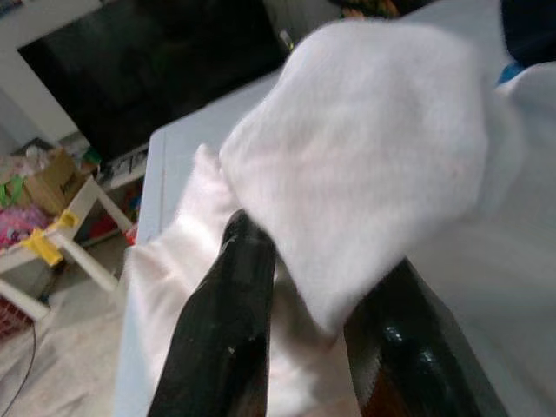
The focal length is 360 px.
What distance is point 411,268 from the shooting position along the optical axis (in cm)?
6.1

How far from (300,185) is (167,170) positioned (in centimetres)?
42.8

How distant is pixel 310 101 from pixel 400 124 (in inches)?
0.75

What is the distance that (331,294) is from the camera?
61 mm

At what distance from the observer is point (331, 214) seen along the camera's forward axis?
0.208 feet

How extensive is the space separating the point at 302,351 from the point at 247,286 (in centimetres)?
3.6

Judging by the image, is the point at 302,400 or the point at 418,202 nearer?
the point at 418,202

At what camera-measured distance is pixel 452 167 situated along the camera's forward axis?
6.2 centimetres

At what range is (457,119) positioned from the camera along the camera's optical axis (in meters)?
0.07

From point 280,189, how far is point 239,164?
1.4cm

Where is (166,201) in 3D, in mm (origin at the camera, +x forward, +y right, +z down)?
(396, -129, -6)

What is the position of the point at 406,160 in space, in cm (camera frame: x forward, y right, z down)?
(6.3, 2.2, -0.8)

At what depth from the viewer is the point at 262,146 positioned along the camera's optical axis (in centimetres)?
7.5

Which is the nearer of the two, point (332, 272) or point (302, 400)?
point (332, 272)

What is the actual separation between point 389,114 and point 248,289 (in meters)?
0.04

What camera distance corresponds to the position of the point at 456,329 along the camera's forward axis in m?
0.06

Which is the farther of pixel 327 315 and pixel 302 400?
pixel 302 400

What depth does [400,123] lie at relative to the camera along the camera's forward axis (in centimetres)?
6.6

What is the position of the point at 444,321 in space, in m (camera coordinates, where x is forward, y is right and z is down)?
(0.061, 0.028, 0.020)

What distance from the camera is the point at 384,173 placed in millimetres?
62

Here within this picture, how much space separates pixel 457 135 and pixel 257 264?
0.140 ft
